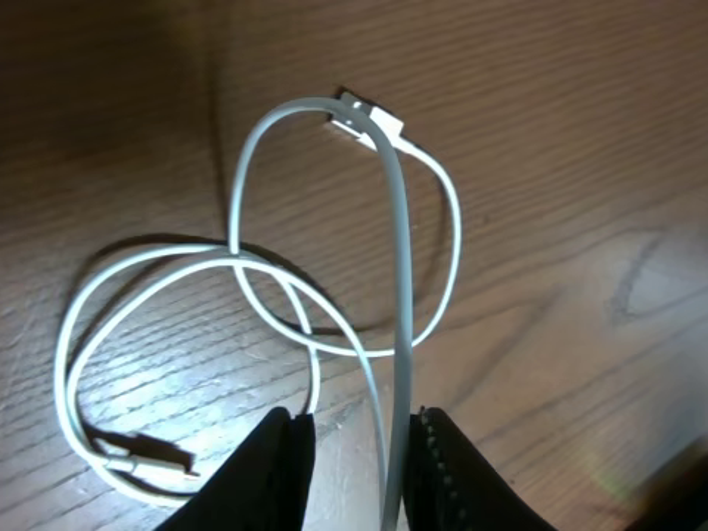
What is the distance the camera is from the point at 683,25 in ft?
0.806

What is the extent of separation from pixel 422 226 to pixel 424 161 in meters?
0.027

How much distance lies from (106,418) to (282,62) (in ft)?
0.434

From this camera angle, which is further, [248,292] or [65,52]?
[248,292]

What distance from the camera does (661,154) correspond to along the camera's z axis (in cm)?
25.8

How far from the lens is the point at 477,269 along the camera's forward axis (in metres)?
0.216

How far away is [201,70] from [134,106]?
24 mm

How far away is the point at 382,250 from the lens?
19.3 centimetres

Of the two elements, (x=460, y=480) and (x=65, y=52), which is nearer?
(x=460, y=480)

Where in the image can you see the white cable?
[397,266]

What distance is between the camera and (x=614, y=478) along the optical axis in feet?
0.984

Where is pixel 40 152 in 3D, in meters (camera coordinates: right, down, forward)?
(-0.090, -0.032, 0.137)

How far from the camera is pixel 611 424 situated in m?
0.286

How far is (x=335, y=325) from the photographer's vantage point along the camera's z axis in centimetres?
19.0

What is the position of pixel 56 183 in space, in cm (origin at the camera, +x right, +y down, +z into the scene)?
(-8.7, -2.4, 14.0)

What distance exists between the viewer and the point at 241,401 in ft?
0.585

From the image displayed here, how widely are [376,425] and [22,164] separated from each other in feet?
0.515

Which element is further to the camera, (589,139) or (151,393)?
(589,139)
